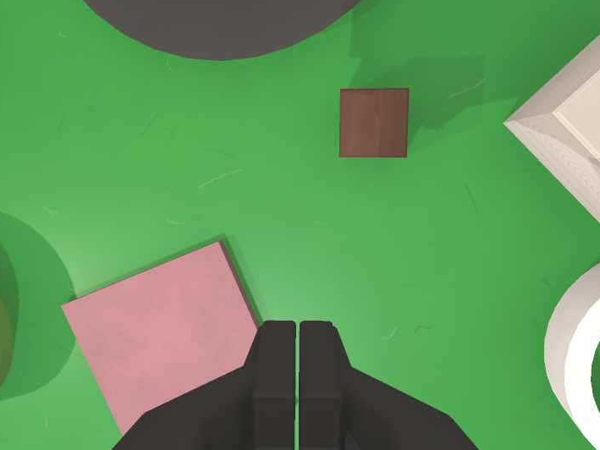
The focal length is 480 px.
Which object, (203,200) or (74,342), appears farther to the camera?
(74,342)

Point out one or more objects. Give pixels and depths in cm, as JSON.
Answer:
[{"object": "tile", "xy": [164, 331], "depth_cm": 24.0}, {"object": "cube", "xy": [373, 123], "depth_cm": 19.0}]

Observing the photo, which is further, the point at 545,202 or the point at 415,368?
the point at 415,368

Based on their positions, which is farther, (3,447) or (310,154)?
(3,447)

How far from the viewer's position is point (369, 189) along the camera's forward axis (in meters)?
0.220

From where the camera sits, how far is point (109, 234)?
243 mm

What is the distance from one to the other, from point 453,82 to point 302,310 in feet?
0.409

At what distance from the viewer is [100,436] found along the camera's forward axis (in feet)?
0.860

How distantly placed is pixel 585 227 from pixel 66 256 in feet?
0.816

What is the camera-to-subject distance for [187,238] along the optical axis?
23.7 cm

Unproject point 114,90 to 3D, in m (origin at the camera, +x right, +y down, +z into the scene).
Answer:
(-0.089, -0.065, 0.231)

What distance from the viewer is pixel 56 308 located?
0.254m

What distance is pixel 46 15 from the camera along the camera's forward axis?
23.0 centimetres

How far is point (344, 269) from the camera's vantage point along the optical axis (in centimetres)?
22.8

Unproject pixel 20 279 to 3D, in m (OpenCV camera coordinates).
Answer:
(-0.148, 0.029, 0.255)

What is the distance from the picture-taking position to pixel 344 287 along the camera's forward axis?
0.752 feet

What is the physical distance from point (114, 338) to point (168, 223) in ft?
0.217

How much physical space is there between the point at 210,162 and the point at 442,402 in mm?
160
